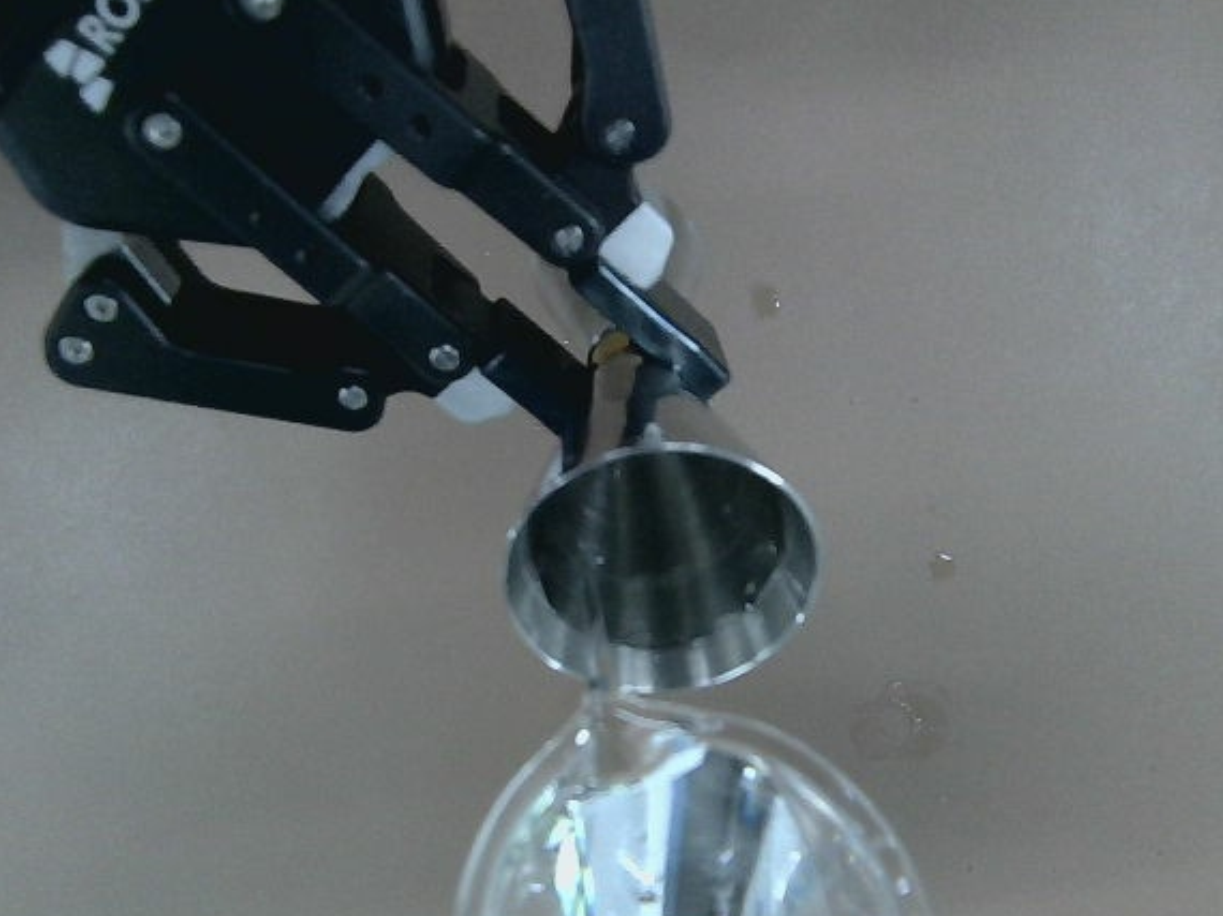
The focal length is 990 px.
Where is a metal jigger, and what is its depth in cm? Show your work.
Position in the image: (664, 556)
Edge pixels: (545, 480), (810, 602)
Apparent size = √((810 - 545)² + (602 - 480)²) = 292 px
True size ≈ 4.3 cm
Distance from the camera = focal length × true size / apparent size = 990 × 4.3 / 292 = 14.6 cm
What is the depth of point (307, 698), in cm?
45.7
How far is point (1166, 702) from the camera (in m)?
0.463
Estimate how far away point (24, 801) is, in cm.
47.8
